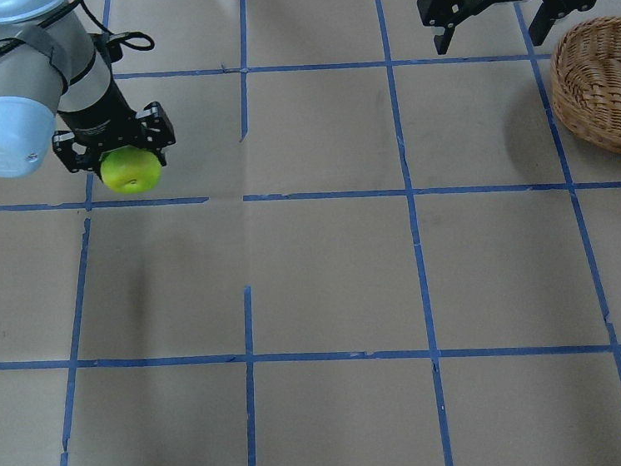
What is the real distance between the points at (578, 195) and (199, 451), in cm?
65.4
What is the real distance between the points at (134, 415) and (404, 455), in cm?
34.8
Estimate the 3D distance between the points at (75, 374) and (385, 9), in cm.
78.1
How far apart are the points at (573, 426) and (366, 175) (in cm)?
42.4
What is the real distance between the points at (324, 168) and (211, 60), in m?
0.275
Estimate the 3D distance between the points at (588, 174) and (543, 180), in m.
0.068
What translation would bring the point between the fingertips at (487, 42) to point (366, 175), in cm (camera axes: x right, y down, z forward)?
-4.5, 11.2, 31.9
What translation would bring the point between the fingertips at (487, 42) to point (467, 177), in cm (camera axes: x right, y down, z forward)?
10.4, 11.7, 30.6
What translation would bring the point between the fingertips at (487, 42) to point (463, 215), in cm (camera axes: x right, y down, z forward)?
9.0, 17.3, 28.6
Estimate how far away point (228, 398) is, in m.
0.766
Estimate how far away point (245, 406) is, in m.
0.763
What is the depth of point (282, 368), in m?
0.776
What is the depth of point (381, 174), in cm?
88.9
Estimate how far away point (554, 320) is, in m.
0.786
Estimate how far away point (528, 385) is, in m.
0.751
